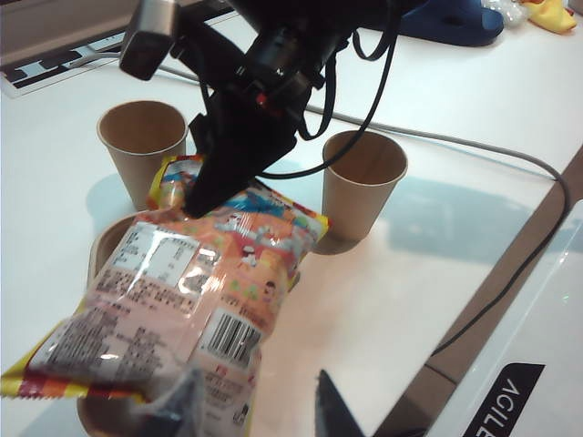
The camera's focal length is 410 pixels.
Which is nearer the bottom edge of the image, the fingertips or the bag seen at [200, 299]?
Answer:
the fingertips
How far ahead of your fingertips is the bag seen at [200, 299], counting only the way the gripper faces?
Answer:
114 millimeters
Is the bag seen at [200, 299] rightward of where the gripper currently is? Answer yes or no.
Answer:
no
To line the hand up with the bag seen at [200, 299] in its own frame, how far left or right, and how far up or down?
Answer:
left by 46 millimeters, down by 71 millimeters
